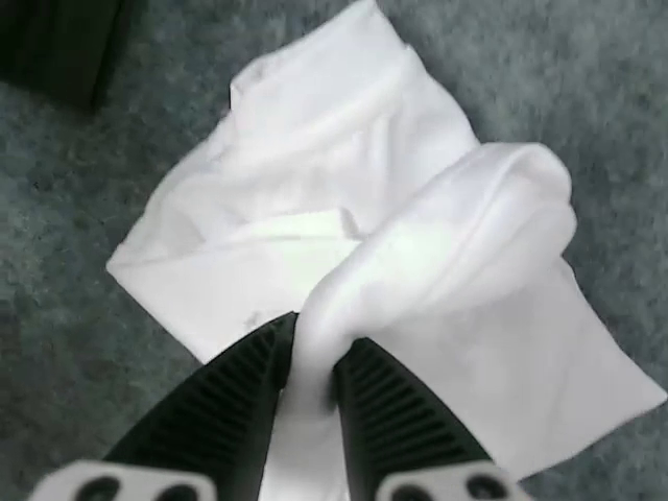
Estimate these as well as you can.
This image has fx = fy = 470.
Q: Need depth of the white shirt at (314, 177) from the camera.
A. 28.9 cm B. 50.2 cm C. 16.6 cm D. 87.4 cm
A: C
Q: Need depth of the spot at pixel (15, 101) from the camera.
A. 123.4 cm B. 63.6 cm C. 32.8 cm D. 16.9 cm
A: D
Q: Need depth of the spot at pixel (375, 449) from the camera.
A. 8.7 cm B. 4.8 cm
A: A
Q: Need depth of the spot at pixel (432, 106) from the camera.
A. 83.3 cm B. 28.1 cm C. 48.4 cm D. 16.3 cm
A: D
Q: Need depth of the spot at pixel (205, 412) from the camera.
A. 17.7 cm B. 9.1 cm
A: B
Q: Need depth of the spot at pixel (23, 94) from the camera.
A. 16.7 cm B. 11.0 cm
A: A
